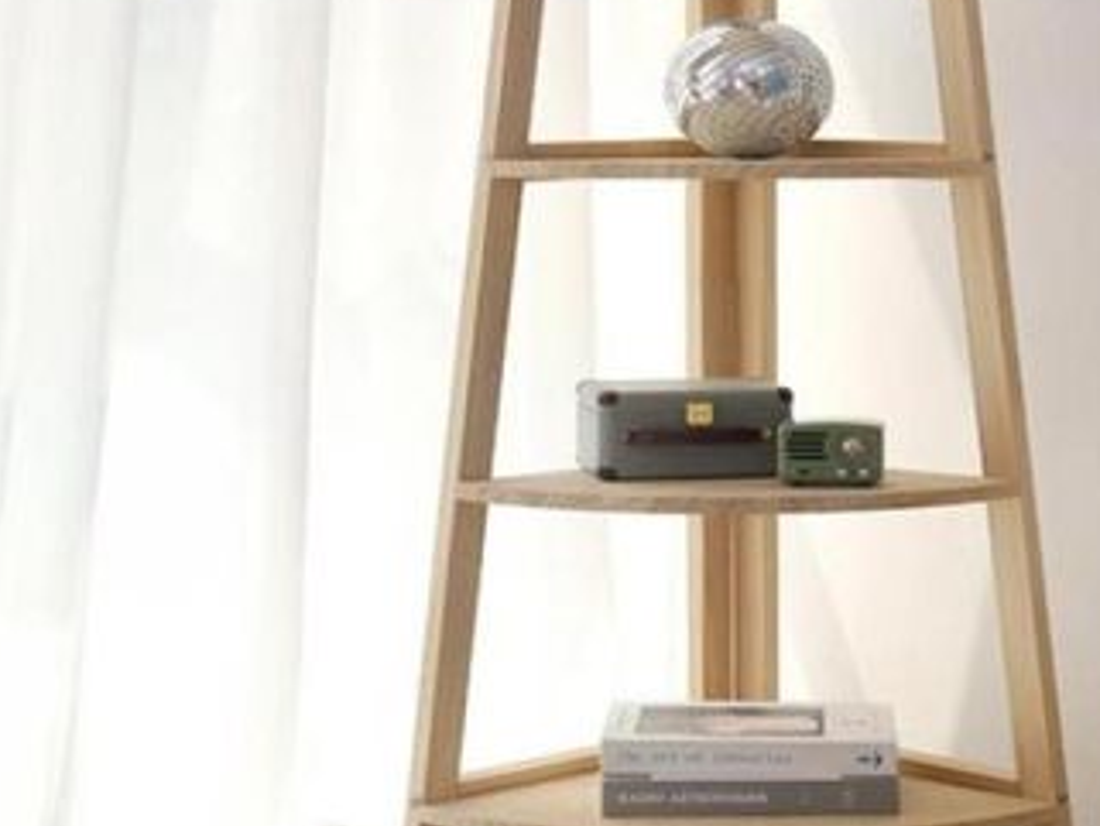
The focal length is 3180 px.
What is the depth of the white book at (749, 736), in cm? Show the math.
Edge pixels: (600, 744), (897, 744)
Real span ~ 28.6 cm
Span in pixels = 897 - 600 = 297 px
Distance = focal length * real span / span in pixels = 3180 * 28.6 / 297 = 306.2 cm
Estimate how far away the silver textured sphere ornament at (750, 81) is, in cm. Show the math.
Edge pixels: (664, 90), (835, 90)
Real span ~ 16.9 cm
Span in pixels = 835 - 664 = 171 px
Distance = focal length * real span / span in pixels = 3180 * 16.9 / 171 = 314.3 cm
